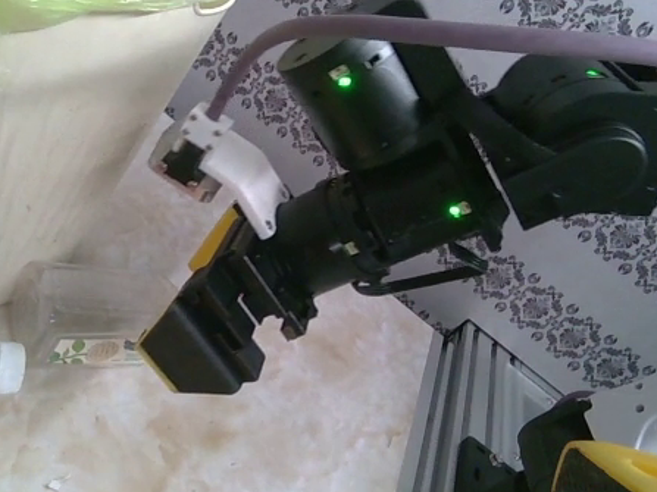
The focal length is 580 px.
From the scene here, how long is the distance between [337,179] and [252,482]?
0.23 metres

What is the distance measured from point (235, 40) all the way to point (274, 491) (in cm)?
52.7

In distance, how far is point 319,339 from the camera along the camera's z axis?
0.56 meters

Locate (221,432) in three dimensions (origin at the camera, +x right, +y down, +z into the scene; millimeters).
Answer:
(-79, 137, 418)

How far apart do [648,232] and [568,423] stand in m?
0.32

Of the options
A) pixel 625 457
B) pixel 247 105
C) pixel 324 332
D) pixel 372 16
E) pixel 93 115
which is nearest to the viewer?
pixel 625 457

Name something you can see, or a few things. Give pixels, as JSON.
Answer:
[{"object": "square clear bottle", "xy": [81, 322]}]

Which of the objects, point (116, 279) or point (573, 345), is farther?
point (573, 345)

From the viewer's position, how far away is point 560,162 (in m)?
0.26

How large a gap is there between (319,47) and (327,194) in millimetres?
81

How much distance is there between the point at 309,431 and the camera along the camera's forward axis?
18.56 inches

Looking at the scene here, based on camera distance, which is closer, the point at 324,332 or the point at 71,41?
the point at 71,41

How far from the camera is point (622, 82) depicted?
0.26 metres

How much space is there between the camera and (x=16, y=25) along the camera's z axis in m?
0.23

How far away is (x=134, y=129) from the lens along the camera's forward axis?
328 mm

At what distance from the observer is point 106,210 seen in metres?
0.51

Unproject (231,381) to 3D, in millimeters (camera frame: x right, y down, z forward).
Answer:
(-50, 70, 294)

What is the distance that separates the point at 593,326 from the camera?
73.6cm
